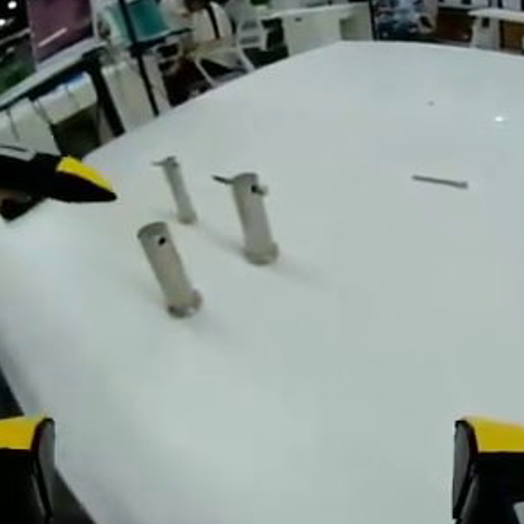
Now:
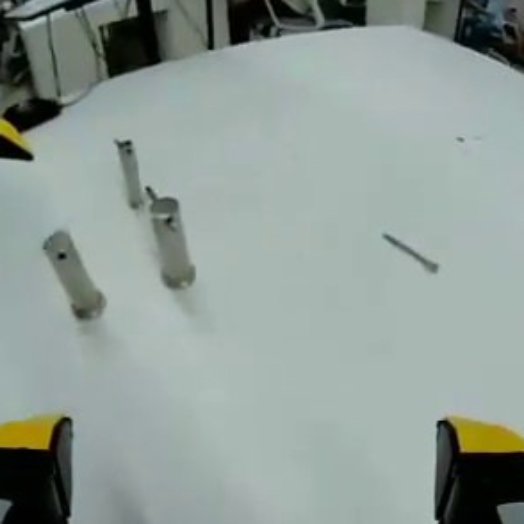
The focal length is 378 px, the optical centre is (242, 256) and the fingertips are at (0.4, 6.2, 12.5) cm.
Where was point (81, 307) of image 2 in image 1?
[179, 306]
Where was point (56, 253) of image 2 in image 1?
[155, 240]
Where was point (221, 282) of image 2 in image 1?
[305, 248]
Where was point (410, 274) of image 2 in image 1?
[448, 195]
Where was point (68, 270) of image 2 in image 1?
[163, 265]
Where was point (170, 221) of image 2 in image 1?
[254, 189]
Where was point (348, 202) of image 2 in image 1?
[370, 166]
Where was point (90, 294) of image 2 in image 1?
[185, 292]
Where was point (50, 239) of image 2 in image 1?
[144, 230]
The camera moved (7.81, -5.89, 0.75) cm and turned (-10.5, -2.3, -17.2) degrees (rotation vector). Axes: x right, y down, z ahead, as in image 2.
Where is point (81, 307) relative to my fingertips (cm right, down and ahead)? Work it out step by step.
Same point in image 1: (179, 306)
Lens distortion: too large to triangulate
Depth ≈ 24.2 cm
Right of the camera ≈ -11.1 cm
Down from the camera ≈ 3.5 cm
From the fingertips = (right, down, depth) - fingertips = (-11.1, 3.5, 24.2) - (0.4, 6.2, 12.5) = (-11.5, -2.7, 11.7) cm
If I closed now, would that point be between the fingertips? no
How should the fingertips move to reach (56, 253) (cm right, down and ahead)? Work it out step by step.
Same point in image 1: (155, 240)
Lens distortion: too large to triangulate
Depth ≈ 20.5 cm
Right of the camera ≈ -11.1 cm
Down from the camera ≈ -0.2 cm
From the fingertips = (right, down, depth) - fingertips = (-11.1, -0.2, 20.5) - (0.4, 6.2, 12.5) = (-11.5, -6.4, 8.0) cm
If I closed now, would that point be between the fingertips? no
